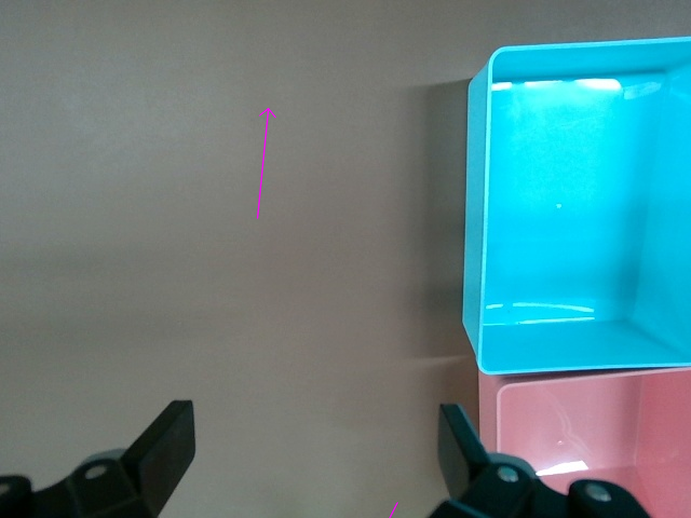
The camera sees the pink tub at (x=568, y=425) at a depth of 565 mm.
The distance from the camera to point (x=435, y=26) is 441 mm.
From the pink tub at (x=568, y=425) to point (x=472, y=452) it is 550 mm.
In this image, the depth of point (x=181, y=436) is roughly 140 mm.
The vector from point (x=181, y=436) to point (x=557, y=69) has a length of 470 mm.
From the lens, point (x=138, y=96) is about 456 mm away.
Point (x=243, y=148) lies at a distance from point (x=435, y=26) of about 246 mm.
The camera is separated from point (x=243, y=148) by 471 mm.
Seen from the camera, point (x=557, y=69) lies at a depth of 426 mm.
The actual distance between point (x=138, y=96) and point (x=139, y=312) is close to 255 mm.
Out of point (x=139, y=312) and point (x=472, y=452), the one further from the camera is point (x=139, y=312).
